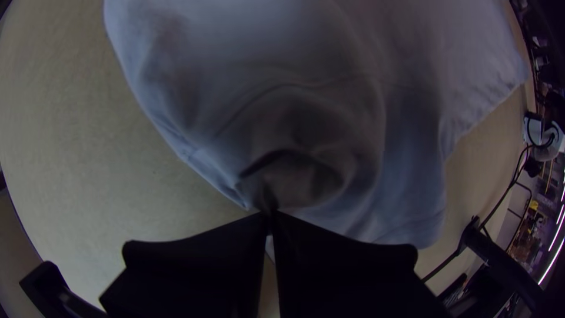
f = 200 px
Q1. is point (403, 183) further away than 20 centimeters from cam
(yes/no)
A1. no

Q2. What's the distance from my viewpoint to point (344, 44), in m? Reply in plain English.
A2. Point (344, 44) lies at roughly 0.093 meters from the camera.

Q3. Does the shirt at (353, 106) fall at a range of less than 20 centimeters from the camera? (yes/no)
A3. yes

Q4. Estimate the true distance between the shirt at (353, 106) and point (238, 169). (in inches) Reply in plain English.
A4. Measured in 3D, the distance from the shirt at (353, 106) to point (238, 169) is 2.8 inches.

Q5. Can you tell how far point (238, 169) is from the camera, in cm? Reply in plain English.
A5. The distance from the camera to point (238, 169) is 10.3 centimeters.

